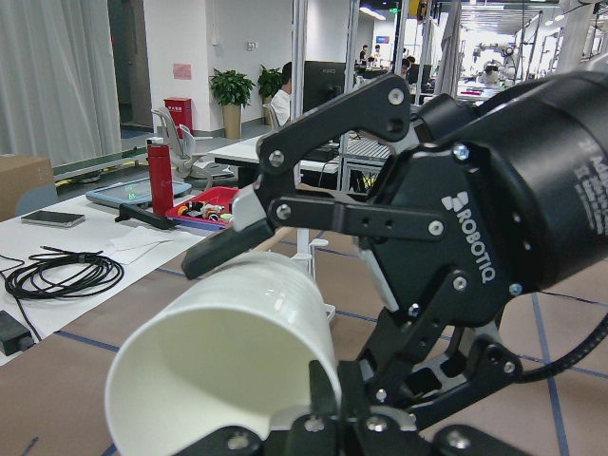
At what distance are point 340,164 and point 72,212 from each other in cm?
112.1

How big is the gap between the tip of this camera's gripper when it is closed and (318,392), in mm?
29

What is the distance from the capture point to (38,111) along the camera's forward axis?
3715 millimetres

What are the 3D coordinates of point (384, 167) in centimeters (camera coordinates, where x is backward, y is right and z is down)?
(-17.9, 3.2, -2.5)

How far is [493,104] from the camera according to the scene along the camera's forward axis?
7.66 inches

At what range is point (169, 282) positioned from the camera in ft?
2.760

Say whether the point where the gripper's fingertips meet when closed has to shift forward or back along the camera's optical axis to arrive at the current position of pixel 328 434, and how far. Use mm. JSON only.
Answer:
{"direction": "back", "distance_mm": 50}

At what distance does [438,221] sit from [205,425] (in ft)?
0.413

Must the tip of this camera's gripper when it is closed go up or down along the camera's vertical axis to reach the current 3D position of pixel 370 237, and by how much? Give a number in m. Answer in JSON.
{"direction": "up", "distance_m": 0.054}

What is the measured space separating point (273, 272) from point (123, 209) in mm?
1262

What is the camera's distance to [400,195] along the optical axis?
0.556 feet

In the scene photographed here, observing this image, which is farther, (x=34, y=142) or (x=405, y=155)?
(x=34, y=142)

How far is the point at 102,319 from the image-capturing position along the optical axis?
0.722m

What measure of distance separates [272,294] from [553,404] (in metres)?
0.589

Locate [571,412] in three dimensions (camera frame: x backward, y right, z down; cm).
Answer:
(-57.6, 34.8, 24.0)

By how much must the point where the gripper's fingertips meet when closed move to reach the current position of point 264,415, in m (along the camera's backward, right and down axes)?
(-0.031, -0.031, 0.023)

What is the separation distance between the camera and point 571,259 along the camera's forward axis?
16.0 centimetres

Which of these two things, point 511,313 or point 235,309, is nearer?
point 235,309

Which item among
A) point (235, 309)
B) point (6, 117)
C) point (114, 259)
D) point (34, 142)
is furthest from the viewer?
point (34, 142)

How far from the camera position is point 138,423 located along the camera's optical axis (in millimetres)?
155

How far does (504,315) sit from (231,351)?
2.311 feet

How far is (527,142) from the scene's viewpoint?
0.521 ft

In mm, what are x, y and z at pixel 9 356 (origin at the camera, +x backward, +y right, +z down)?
(-738, -500, 214)

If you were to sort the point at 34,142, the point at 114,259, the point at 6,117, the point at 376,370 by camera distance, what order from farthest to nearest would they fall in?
the point at 34,142 → the point at 6,117 → the point at 114,259 → the point at 376,370

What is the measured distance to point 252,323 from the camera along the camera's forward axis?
0.214 meters

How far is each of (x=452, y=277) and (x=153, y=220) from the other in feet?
3.984

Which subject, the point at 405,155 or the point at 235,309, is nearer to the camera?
the point at 235,309
